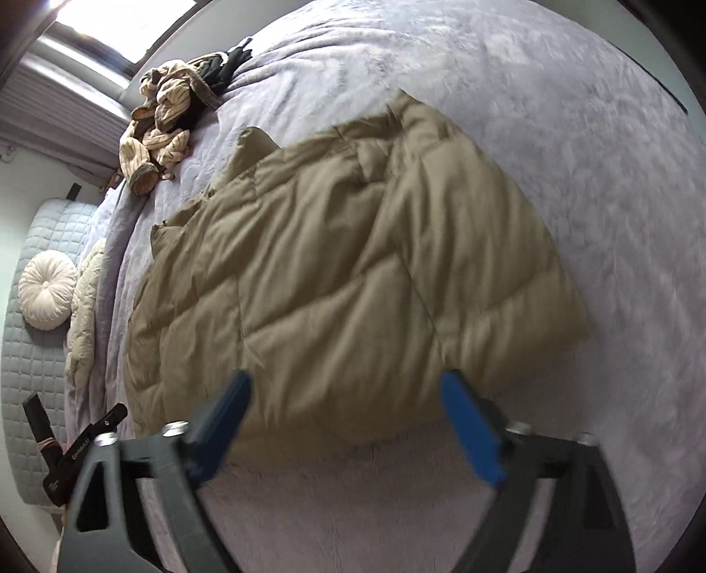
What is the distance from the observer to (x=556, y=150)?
0.465 ft

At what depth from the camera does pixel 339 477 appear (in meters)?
0.20

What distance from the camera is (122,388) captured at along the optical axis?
418 mm

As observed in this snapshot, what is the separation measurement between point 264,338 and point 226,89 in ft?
2.24

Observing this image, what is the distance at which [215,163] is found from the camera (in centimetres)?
37.5

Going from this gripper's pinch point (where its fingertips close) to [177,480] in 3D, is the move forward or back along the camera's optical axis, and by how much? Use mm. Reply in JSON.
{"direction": "back", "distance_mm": 77}

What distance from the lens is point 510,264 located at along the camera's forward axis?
0.12 m

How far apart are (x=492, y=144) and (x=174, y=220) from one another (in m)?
0.35

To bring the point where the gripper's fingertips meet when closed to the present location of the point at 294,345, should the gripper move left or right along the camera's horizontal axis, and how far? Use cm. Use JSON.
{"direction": "left", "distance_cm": 3.2}

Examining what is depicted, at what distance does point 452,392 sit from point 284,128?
36.2 cm

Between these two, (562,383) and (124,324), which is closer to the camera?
(562,383)

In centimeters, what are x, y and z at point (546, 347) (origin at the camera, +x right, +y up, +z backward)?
(10.2, -2.3, -11.0)

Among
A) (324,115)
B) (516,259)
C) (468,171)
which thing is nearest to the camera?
(516,259)

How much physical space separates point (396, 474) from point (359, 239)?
0.17 metres

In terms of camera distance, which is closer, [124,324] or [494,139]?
[494,139]

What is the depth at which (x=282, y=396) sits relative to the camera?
0.514 feet

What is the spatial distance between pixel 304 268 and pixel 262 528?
0.29 m

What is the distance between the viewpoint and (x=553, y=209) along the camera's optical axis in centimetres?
14.1

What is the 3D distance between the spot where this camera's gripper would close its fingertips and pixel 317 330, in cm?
3.9

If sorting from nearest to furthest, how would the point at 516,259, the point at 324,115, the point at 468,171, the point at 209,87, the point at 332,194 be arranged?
the point at 516,259, the point at 468,171, the point at 332,194, the point at 324,115, the point at 209,87

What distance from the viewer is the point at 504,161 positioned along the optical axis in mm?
165

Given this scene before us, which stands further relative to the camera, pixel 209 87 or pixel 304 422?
pixel 209 87

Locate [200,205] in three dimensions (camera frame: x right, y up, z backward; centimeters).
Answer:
(-15.9, 10.5, -25.5)

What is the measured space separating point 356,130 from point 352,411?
20.7 cm

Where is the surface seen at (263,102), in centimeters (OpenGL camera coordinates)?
(-14.4, 35.0, -37.2)

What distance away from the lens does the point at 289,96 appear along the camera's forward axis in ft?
1.10

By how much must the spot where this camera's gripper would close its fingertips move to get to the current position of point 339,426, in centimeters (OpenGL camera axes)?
(-0.4, -3.8, -2.2)
